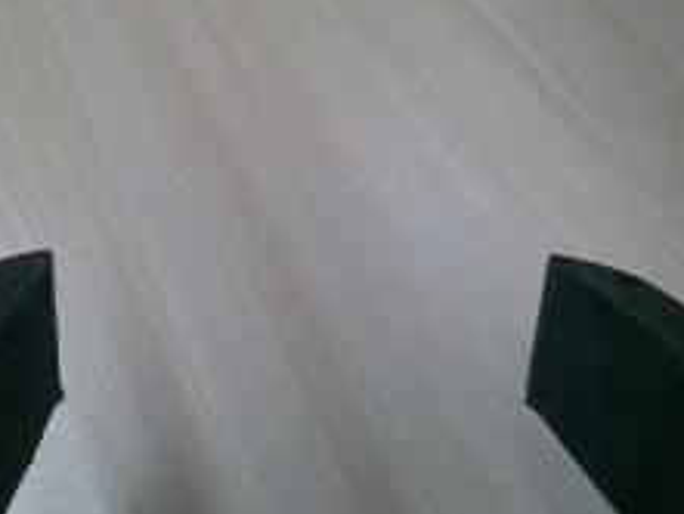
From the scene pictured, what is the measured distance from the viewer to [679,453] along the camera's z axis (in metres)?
0.075

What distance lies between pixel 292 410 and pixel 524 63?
0.120 meters

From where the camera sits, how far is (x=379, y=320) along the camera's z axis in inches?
5.98

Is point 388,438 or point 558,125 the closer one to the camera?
point 388,438

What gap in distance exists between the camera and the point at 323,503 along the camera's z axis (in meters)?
0.131

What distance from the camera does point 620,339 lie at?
84mm

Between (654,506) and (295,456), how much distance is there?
0.234ft

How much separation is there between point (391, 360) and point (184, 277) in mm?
49

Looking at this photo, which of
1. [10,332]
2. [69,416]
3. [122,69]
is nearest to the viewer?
[10,332]

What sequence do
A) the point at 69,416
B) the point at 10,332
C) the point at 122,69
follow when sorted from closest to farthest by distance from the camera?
the point at 10,332 → the point at 69,416 → the point at 122,69

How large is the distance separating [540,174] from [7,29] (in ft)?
0.502

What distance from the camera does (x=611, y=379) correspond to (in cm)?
8.6

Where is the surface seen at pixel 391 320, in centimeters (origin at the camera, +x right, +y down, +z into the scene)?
(1.0, 1.4, 15.2)

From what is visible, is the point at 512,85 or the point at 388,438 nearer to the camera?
the point at 388,438

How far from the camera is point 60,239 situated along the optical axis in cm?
15.1

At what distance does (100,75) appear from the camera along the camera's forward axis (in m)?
0.178

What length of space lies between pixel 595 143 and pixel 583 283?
10.6 cm

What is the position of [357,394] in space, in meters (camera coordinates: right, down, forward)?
(0.003, 0.029, 0.143)

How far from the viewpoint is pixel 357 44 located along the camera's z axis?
0.637 ft

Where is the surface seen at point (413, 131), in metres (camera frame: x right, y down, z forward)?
(0.018, -0.033, 0.180)

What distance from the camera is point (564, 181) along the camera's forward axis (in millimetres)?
178

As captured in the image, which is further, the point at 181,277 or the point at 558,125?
the point at 558,125

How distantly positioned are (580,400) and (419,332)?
61 mm
